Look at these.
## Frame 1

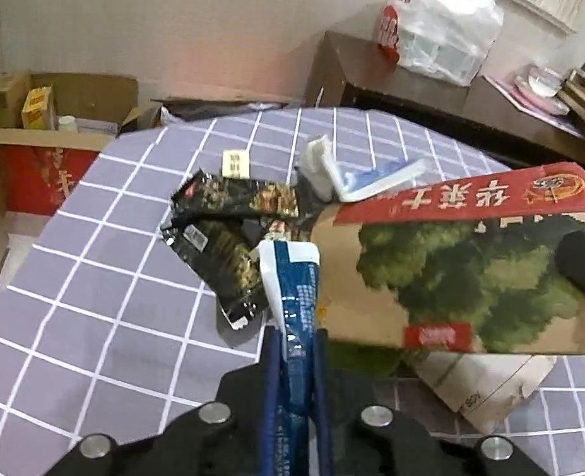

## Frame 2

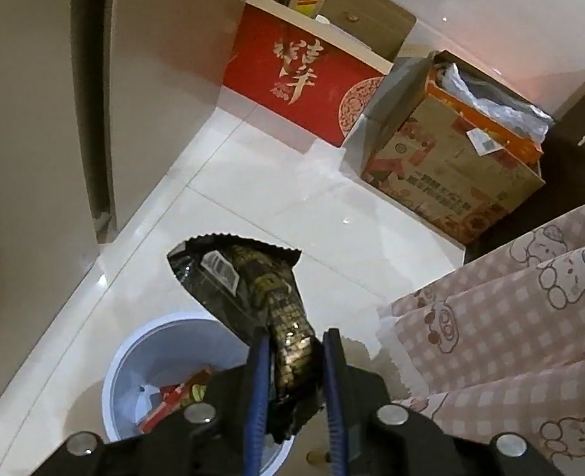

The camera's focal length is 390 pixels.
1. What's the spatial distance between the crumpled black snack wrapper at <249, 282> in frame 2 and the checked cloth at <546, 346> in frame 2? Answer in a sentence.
The estimated distance from the checked cloth at <546, 346> in frame 2 to the crumpled black snack wrapper at <249, 282> in frame 2 is 0.28 metres.
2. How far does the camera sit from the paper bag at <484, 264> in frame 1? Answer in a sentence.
The camera sees the paper bag at <484, 264> in frame 1 at a depth of 0.15 metres.
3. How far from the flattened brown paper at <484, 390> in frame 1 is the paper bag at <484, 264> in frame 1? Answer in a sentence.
The distance from the paper bag at <484, 264> in frame 1 to the flattened brown paper at <484, 390> in frame 1 is 0.08 metres.
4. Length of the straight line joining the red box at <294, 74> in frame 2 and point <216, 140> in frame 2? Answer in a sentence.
The straight-line distance between the red box at <294, 74> in frame 2 and point <216, 140> in frame 2 is 0.27 metres.
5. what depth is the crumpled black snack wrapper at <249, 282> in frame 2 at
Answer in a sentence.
Seen from the camera, the crumpled black snack wrapper at <249, 282> in frame 2 lies at a depth of 0.14 metres.
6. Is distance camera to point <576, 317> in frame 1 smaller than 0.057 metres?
no
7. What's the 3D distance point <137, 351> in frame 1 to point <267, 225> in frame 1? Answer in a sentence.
distance from point <137, 351> in frame 1 to point <267, 225> in frame 1 is roughly 0.10 metres
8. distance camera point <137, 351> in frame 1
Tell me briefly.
Point <137, 351> in frame 1 sits 0.17 metres from the camera.
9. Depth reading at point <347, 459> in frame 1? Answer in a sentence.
In camera coordinates, point <347, 459> in frame 1 has a depth of 0.07 metres.
